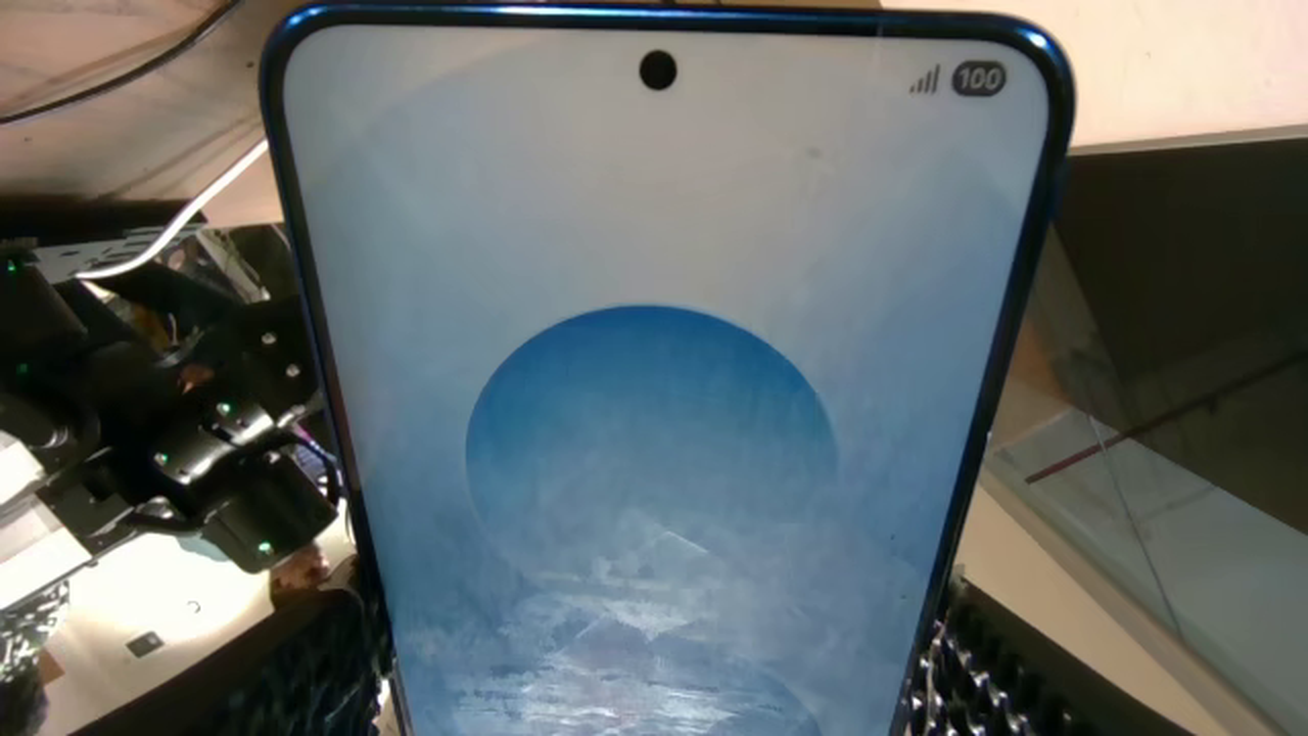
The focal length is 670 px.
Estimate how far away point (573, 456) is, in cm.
8.1
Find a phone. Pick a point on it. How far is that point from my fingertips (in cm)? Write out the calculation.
Where the fingertips would meet: at (652, 604), depth ≈ 9.5 cm
Phone: at (669, 221), depth ≈ 6.9 cm
Ahead = object depth - fingertip depth = 6.9 - 9.5 = -2.6 cm
Right of the fingertips ≈ 0.2 cm
Down from the fingertips ≈ -4.9 cm
Straight-line distance = √(ahead² + right² + down²) = √((-2.6)² + 0.2² + (-4.9)²) = 5.6 cm
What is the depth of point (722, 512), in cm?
8.4
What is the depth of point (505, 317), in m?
0.07
